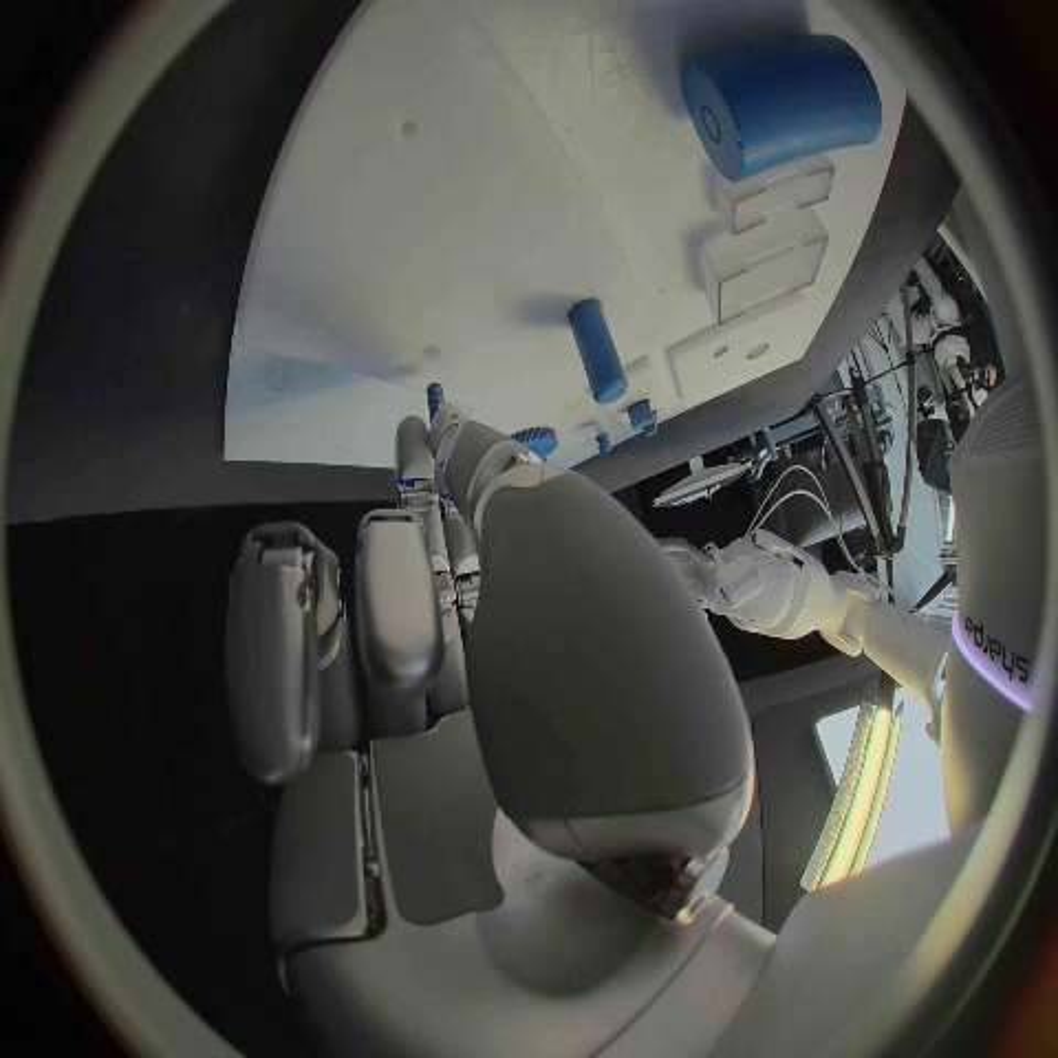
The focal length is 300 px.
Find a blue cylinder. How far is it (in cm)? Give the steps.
Pixel: (600, 358)
Edges: (581, 303), (613, 399)
Apparent span = sqrt((613 - 581)^2 + (399 - 303)^2) = 101 px
Physical span: about 4.0 cm
Distance = focal length * physical span / apparent span = 300 * 4.0 / 101 = 11.9 cm
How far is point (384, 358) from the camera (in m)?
0.127
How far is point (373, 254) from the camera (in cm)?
7.9
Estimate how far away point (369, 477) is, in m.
0.259
